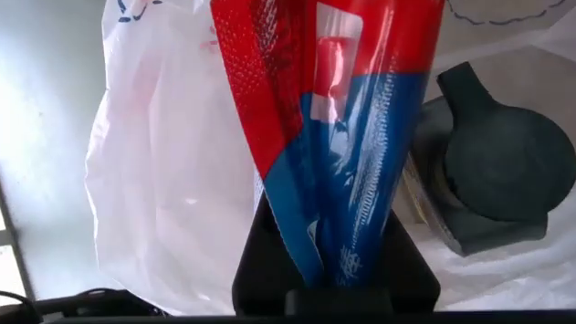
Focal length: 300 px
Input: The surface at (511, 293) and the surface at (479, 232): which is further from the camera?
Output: The surface at (511, 293)
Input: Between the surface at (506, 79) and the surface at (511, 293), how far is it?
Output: 13.2 cm
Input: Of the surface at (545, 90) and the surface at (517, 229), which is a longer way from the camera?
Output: The surface at (545, 90)
